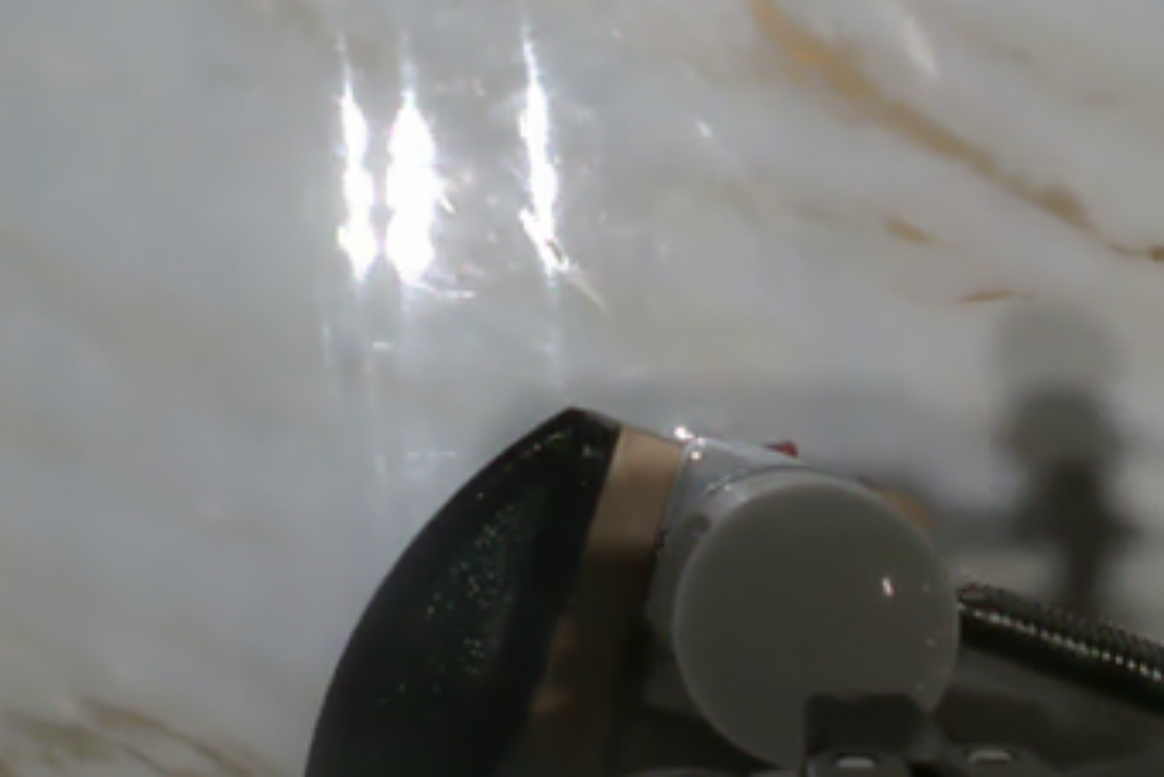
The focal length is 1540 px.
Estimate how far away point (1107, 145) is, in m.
0.366
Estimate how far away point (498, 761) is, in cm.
34.6
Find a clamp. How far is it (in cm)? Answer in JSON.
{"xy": [460, 676], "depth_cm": 34.5}
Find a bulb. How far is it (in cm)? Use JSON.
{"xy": [813, 607], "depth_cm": 25.4}
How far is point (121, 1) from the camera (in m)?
0.354
